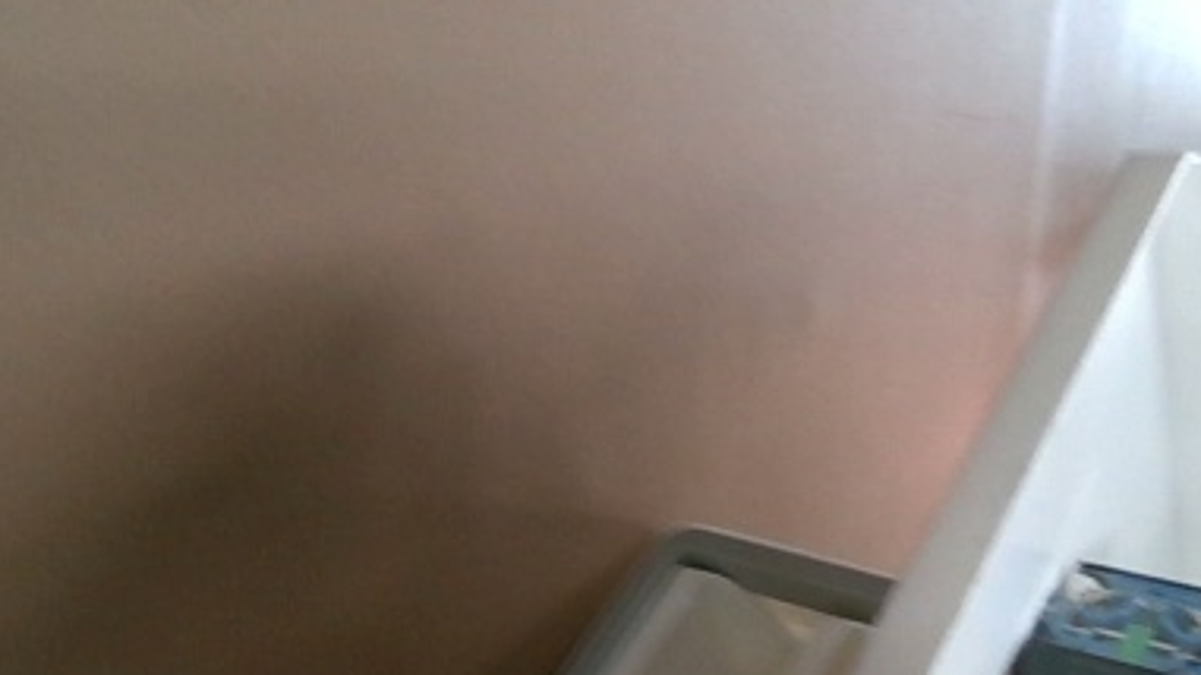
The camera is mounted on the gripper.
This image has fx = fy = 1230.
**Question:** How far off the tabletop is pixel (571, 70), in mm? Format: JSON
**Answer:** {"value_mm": 0}

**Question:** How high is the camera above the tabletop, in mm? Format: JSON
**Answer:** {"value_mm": 270}

